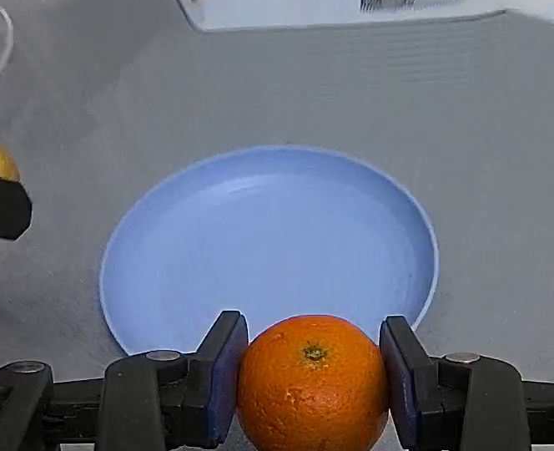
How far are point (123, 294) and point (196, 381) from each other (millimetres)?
Approximately 268 mm
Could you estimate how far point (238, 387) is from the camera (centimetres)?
Approximately 12 cm
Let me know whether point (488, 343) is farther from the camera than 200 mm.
Yes
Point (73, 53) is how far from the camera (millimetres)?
Approximately 452 mm
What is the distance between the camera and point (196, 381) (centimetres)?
Approximately 10 cm
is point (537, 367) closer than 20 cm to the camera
No
